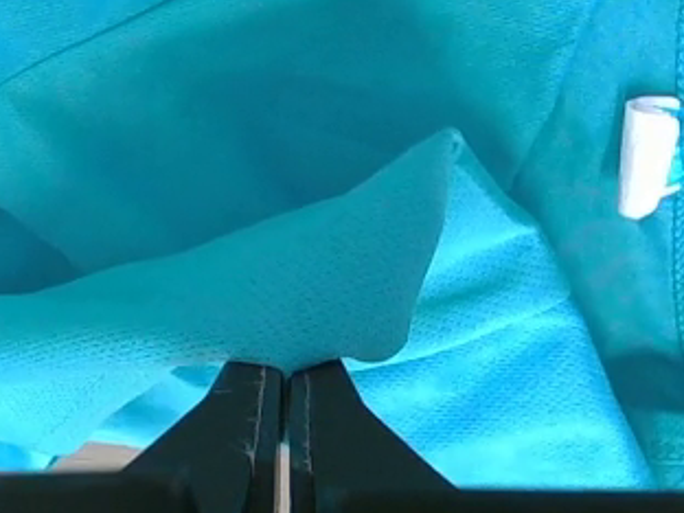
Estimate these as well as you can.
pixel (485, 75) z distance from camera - 19 centimeters
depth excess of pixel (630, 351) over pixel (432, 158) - 5 centimeters
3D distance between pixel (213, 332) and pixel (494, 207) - 7 centimeters
